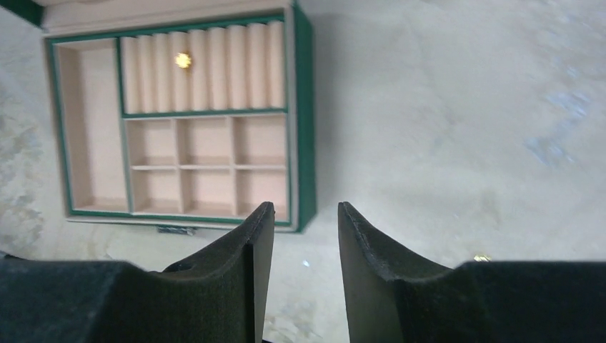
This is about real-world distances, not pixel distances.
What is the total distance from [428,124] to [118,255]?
0.36m

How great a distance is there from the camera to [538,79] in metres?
0.24

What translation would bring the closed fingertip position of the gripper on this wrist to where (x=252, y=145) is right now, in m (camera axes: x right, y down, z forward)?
(-0.044, -0.040, 0.101)

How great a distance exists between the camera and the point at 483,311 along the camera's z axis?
32 mm

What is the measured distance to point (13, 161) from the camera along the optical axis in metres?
0.37

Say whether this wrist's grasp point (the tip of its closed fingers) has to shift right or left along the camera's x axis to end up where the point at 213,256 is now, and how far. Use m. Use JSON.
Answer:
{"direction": "left", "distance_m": 0.024}

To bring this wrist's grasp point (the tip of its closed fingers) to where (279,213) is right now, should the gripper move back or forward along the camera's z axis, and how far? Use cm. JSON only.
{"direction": "forward", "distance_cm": 9.7}

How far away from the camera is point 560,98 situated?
238 mm

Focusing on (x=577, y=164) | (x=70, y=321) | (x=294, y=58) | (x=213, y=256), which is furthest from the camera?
(x=577, y=164)

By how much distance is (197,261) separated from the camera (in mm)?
78

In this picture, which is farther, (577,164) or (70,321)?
(577,164)

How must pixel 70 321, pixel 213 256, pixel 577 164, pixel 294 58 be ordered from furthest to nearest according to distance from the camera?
pixel 577 164 → pixel 294 58 → pixel 213 256 → pixel 70 321

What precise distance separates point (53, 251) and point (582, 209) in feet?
1.80

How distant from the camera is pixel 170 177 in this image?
0.27 meters

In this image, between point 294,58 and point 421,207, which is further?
point 421,207

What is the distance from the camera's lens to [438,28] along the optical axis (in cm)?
25.1

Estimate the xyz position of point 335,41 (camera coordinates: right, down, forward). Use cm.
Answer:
(2.3, -11.7, 26.9)

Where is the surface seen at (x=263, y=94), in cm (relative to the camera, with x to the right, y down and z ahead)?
(-3.4, -6.1, 23.3)

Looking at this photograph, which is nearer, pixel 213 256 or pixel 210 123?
pixel 213 256

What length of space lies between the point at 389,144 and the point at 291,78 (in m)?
0.10

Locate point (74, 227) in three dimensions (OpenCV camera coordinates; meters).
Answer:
(-0.276, 0.060, 0.361)

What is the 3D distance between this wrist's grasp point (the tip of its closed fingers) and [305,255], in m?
0.16

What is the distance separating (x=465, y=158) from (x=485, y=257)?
8.7cm

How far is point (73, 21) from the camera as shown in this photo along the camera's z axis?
0.26 m

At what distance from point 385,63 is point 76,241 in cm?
39.4

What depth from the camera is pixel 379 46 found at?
262mm

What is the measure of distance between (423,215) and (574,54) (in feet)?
0.55
